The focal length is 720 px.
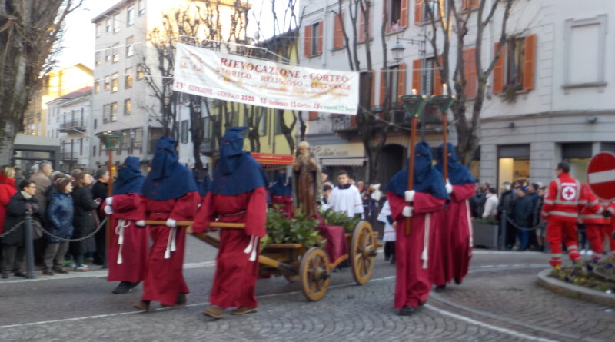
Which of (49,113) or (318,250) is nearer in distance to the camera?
(318,250)

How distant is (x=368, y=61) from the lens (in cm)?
2789

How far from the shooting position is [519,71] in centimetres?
2531

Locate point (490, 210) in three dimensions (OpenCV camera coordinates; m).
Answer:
(5.02, 1.10, 19.70)

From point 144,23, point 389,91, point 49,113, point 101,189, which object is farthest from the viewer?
point 49,113

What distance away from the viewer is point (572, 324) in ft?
25.9

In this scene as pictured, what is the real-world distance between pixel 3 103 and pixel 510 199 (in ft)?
41.0

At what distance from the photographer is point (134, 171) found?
10203mm

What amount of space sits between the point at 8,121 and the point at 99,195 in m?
2.47

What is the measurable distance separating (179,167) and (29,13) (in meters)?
7.43

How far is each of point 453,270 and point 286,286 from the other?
2451 mm

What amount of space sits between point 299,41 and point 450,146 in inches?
1134

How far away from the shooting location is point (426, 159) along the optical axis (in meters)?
8.54

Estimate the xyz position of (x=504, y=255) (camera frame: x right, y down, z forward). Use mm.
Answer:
(4571, 1960, 16609)

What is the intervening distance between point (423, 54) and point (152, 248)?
2296cm

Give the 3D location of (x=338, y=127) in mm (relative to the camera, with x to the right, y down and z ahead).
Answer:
(1510, -2125, 34750)

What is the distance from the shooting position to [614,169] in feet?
28.0

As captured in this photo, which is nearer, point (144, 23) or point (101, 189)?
point (101, 189)

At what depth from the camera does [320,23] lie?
36375 mm

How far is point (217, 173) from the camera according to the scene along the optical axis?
26.7 ft

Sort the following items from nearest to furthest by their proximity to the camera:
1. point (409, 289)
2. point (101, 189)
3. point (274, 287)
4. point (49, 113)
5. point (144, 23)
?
point (409, 289) → point (274, 287) → point (101, 189) → point (144, 23) → point (49, 113)

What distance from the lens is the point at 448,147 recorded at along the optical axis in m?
10.0

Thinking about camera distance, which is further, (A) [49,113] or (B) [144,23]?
(A) [49,113]
